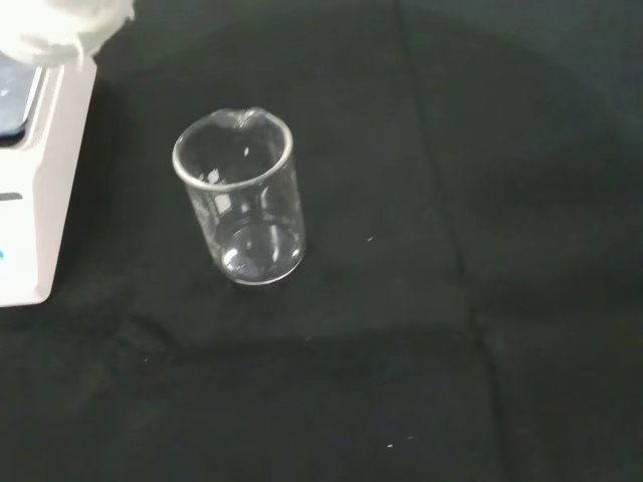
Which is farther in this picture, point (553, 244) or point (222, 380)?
point (553, 244)

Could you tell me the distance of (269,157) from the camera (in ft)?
1.263

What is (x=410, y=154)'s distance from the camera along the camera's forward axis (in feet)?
1.538

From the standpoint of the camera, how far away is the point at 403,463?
13.36 inches

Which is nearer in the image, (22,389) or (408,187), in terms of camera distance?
(22,389)

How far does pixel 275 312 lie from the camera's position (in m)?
0.398

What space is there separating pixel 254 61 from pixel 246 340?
0.881ft

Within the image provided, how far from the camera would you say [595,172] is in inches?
17.62

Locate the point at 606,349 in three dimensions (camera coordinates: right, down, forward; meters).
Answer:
(0.168, 0.065, 0.370)

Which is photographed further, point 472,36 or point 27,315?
point 472,36

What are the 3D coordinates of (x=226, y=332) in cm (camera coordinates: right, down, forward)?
(-6.2, 5.8, 39.2)

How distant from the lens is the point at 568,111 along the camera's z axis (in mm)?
483

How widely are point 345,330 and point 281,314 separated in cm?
4.3

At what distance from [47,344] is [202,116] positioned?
215 mm

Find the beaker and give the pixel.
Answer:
[241, 206]

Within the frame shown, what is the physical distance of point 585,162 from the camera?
454 mm

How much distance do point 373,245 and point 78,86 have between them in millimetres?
267

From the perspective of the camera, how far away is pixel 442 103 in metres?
0.498
